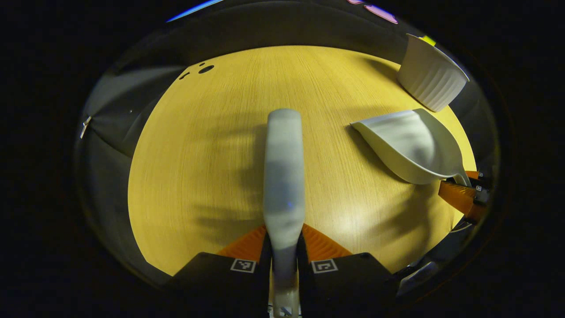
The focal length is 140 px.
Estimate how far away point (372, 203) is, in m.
0.149
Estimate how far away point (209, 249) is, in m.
0.133
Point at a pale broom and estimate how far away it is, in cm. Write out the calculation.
Location: (283, 176)
Edge pixels: (263, 213), (305, 213)
Apparent size = 305 - 263 = 42 px
True size: about 3.3 cm
Distance = focal length * true size / apparent size = 140 * 3.3 / 42 = 11.0 cm
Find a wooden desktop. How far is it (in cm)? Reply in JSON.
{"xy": [208, 145], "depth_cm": 18.2}
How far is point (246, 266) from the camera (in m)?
0.061
